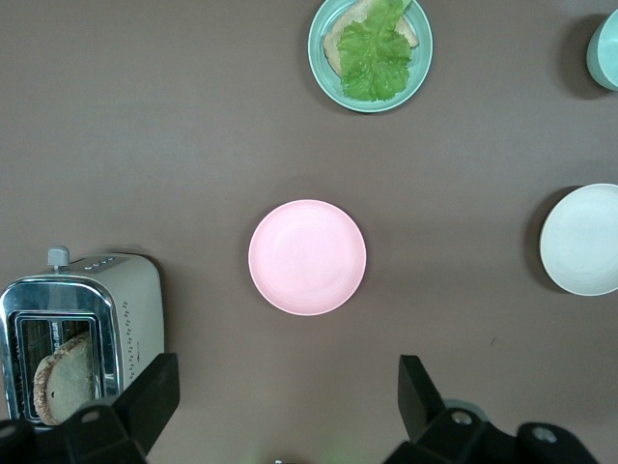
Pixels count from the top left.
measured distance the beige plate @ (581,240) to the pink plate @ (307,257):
48 centimetres
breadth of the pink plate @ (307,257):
20 centimetres
